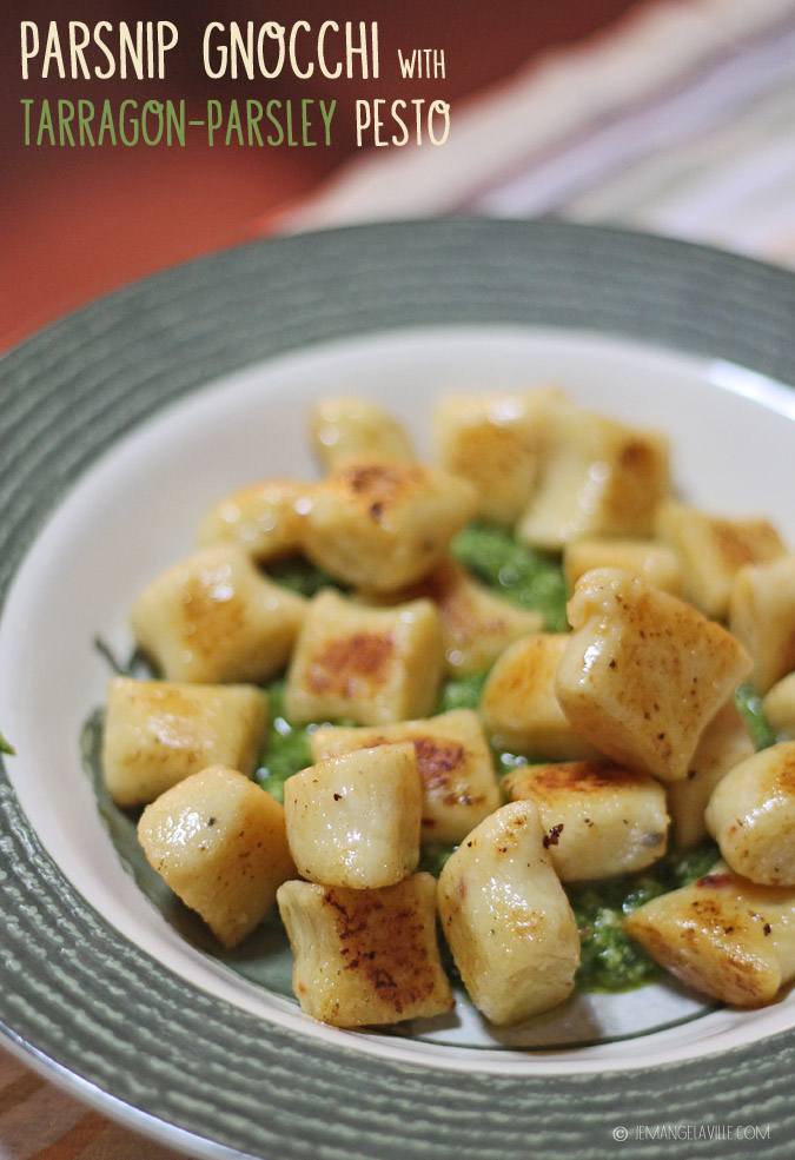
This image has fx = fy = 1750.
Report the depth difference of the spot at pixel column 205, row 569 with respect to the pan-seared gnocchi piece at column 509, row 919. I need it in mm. 60 millimeters
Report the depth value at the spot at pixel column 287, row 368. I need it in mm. 354 millimeters
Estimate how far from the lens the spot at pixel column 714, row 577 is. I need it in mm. 309 millimeters
